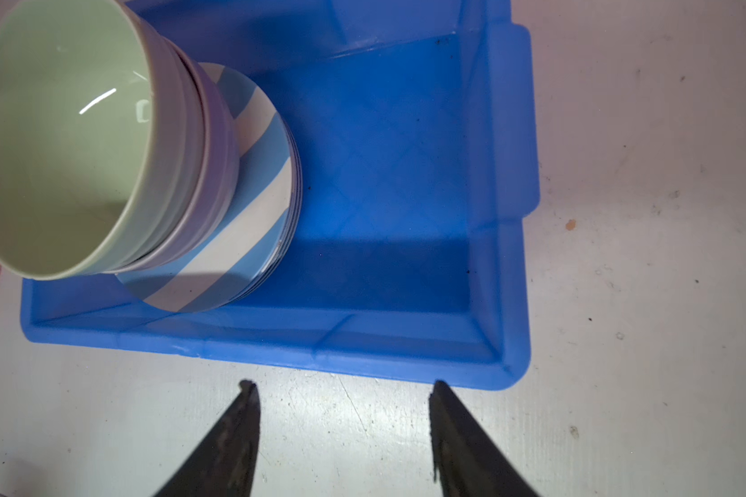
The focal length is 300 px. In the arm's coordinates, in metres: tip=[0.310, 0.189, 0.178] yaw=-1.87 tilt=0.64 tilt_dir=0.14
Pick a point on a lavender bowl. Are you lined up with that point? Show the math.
Lavender bowl: at (211, 181)
Spot straight below the gripper: (391, 328)
Gap right in the image ≈ -0.108 m
Gap up in the image ≈ 0.089 m
Image right, in the arm's axes = (cos(yaw), sin(yaw)) = (cos(-1.87), sin(-1.87)) = (-0.295, -0.956)
Image up, in the arm's axes = (-sin(yaw), cos(yaw)) = (0.956, -0.295)
Move = gap right · image right + gap up · image up = -0.108 · (-0.295, -0.956) + 0.089 · (0.956, -0.295) = (0.117, 0.077) m
Goal = tip + move = (0.310, 0.189) + (0.117, 0.077) = (0.427, 0.266) m
Length of the move = √(0.117² + 0.077²) = 0.140 m
Lined up (within 0.02 m)? 0.140 ≥ 0.02, so no
